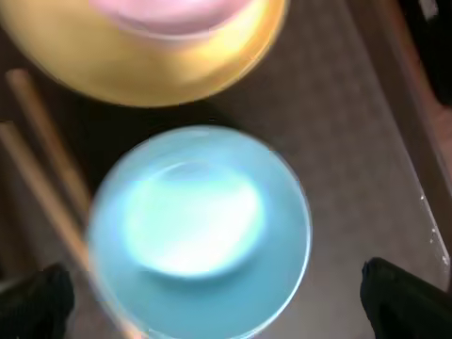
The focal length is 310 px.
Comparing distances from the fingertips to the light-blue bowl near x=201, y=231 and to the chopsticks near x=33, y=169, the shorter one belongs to the light-blue bowl.
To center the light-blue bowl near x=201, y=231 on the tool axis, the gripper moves 7 mm left and 56 mm down.
